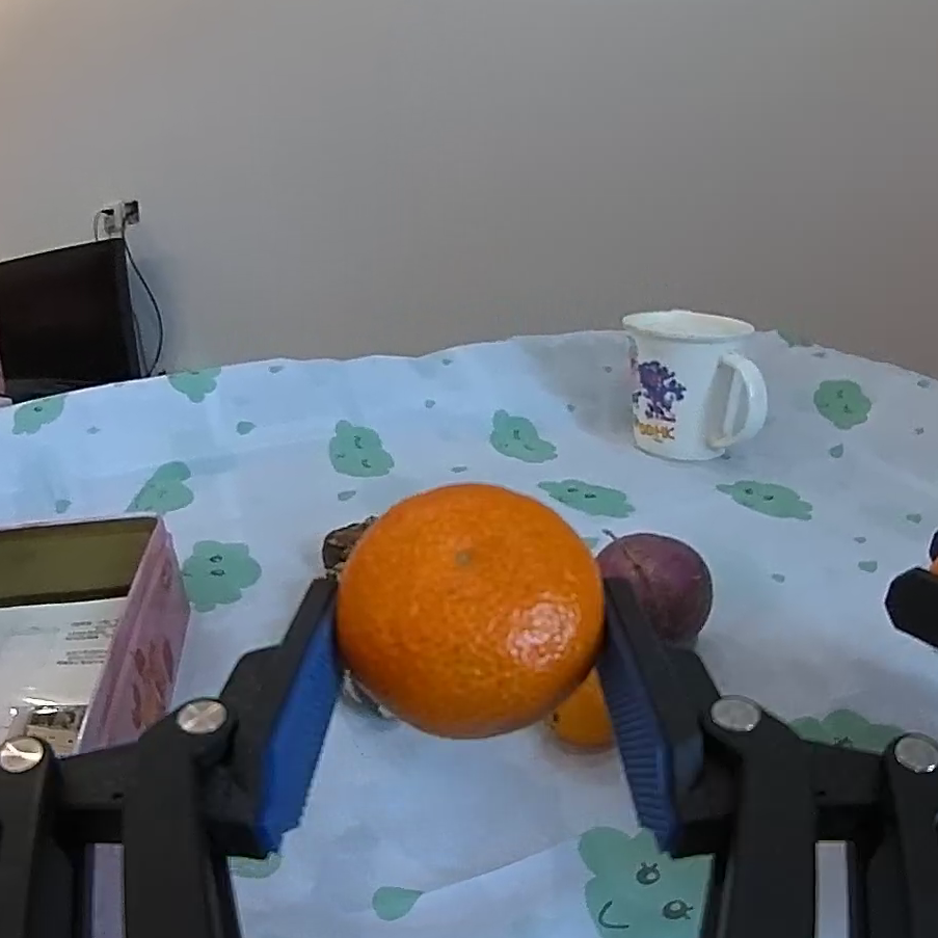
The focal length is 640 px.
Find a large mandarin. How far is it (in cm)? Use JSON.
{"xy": [470, 612], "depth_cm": 9.5}
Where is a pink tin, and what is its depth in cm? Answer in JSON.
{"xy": [145, 637], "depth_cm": 20.5}
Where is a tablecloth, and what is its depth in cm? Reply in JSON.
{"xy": [445, 919], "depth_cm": 13.3}
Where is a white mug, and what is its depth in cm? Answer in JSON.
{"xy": [685, 389], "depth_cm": 42.1}
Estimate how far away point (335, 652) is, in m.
0.103
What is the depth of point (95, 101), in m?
1.566
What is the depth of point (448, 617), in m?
0.094
